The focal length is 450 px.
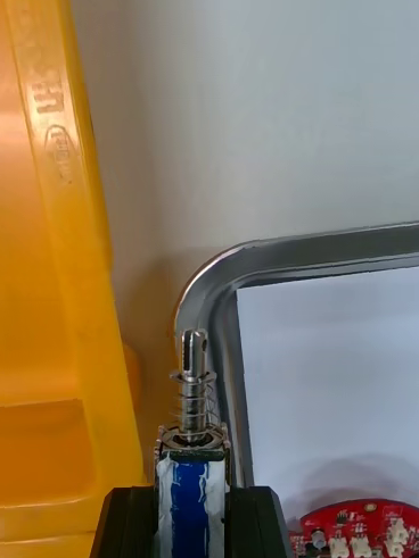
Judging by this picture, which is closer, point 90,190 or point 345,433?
point 90,190

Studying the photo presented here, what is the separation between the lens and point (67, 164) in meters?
0.128

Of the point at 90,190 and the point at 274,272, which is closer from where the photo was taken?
the point at 90,190

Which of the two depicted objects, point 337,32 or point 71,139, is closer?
point 71,139

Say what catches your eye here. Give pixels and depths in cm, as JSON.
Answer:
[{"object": "circuit board", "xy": [360, 539], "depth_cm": 22.0}]

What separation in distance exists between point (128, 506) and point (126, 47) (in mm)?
172

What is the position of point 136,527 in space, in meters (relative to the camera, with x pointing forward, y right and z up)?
(0.085, -0.014, -0.049)

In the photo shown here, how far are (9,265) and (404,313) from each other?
183 millimetres

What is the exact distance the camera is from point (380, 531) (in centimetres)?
22.0

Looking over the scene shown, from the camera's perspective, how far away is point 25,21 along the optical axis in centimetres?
12.0

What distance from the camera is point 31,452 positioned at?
0.179m

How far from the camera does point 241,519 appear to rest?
3.46 inches

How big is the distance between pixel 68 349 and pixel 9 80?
120 millimetres

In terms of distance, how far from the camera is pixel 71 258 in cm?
13.3

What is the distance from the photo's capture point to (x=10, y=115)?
186 mm

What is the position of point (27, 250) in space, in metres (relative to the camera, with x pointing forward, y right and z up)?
(0.198, -0.082, 0.013)

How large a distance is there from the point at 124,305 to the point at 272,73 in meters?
0.120

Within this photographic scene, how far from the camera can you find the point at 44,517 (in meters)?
0.154
